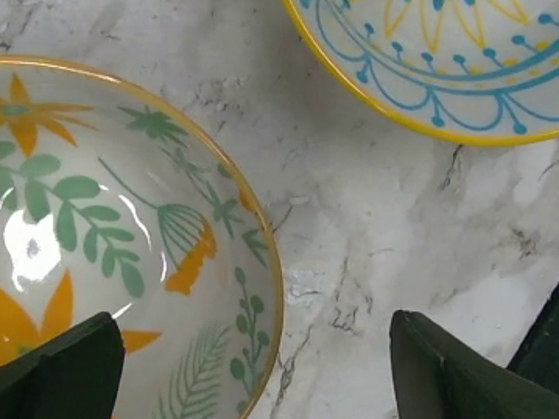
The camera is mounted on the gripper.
What's the 3D distance the point at x=94, y=142 to the point at x=55, y=172?
=> 0.018 m
How far does the point at x=55, y=172 lie from the point of view of this shot?
=> 0.190 m
Which is nearer to the camera, would you say: the point at x=94, y=142 or the point at x=506, y=279?
=> The point at x=94, y=142
Depth of the point at x=348, y=137 from the viewer?
=> 0.204 m
Let me know the depth of the point at x=56, y=106.
=> 0.155 m
Depth of the point at x=449, y=220 from the viewer?
=> 0.216 m
Tell me the distance between the camera and the point at x=388, y=186.
=> 0.210 m
